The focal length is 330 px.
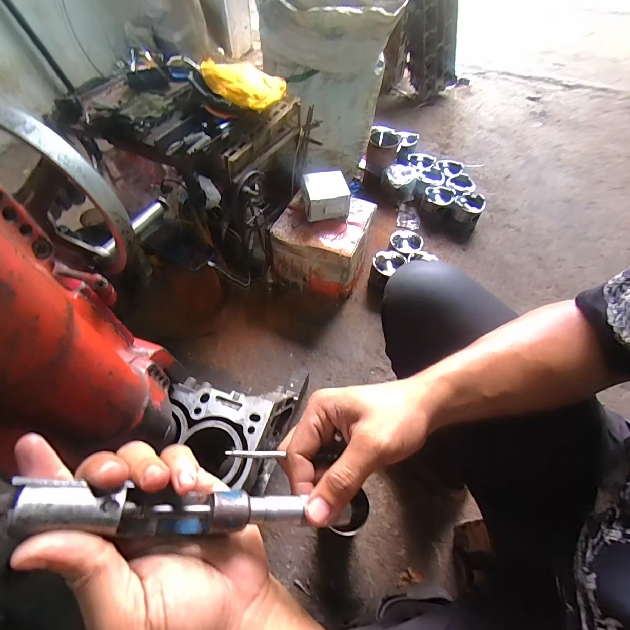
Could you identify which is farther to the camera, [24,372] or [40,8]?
[40,8]

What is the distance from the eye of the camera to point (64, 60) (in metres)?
1.354

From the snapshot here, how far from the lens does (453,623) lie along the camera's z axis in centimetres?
31.2

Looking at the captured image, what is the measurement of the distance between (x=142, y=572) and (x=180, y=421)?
30.4cm

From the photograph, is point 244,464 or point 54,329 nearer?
point 54,329

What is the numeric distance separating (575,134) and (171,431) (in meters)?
1.889

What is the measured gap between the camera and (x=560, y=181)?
4.076 feet

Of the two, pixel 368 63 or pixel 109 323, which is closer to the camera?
pixel 109 323

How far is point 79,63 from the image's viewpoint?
1398 mm

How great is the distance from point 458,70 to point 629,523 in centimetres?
196.3

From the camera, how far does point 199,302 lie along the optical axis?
0.866m

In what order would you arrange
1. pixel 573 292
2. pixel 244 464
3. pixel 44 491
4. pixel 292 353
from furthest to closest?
pixel 573 292 > pixel 292 353 > pixel 244 464 > pixel 44 491

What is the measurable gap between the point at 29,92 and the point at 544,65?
2.437 meters

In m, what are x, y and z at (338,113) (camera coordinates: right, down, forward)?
(0.072, -0.622, 1.015)

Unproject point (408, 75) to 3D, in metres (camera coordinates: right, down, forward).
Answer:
(0.450, -1.154, 1.585)

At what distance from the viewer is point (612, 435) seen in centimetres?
37.4

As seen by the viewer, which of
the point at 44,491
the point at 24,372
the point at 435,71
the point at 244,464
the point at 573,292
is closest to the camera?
the point at 44,491

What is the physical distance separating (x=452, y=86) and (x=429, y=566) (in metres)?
1.956

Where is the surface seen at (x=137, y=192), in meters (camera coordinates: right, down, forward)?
(-0.514, -0.356, 0.954)

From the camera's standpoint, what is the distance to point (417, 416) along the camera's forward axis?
0.239 metres

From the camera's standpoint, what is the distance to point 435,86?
1581mm

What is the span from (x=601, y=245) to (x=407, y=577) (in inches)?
44.65

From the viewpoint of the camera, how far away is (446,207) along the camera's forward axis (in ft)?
3.505
